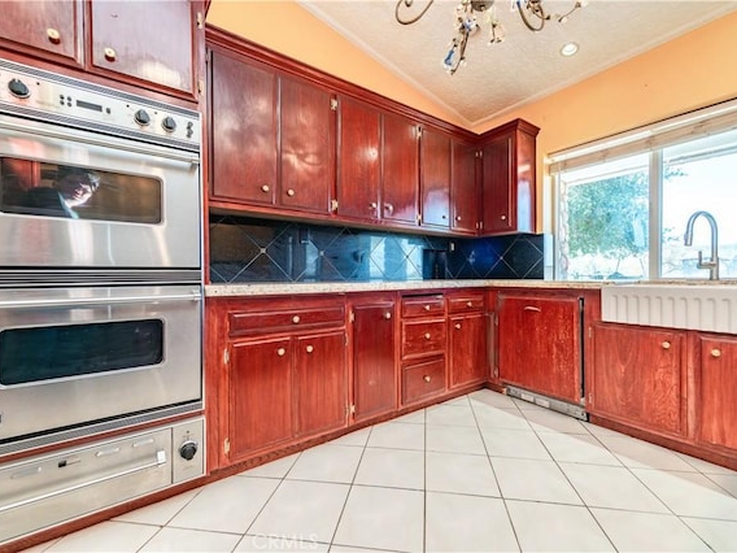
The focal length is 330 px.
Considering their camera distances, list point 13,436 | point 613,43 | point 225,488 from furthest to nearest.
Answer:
point 613,43 → point 225,488 → point 13,436

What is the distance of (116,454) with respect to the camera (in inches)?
50.7

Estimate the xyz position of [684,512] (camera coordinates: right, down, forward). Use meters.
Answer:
(1.25, 0.93, 1.26)

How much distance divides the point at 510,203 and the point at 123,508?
9.96 ft

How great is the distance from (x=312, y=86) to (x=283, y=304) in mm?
1396

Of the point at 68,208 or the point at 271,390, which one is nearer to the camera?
the point at 68,208

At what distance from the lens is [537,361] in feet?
7.79

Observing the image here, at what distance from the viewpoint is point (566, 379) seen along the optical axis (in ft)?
7.24

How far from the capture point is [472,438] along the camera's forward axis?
1.91 meters

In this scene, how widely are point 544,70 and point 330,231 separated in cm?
209

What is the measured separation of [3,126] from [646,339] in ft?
9.84

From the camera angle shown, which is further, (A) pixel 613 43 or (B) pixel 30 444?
(A) pixel 613 43

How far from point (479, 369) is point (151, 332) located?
2.28m

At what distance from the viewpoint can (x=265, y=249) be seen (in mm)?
2262

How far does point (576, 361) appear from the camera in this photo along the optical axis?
2.16 metres

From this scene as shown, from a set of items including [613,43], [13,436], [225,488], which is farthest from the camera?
[613,43]

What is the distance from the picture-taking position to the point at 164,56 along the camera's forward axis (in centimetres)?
139

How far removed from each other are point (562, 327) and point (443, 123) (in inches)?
73.3

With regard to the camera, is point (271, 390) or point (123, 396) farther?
point (271, 390)

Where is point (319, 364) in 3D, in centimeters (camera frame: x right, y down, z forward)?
(-26, 48, 183)

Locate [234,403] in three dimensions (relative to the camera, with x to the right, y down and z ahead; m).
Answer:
(-0.62, 0.59, 1.57)

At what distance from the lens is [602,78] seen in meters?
2.43

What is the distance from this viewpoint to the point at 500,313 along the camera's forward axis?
2621 millimetres
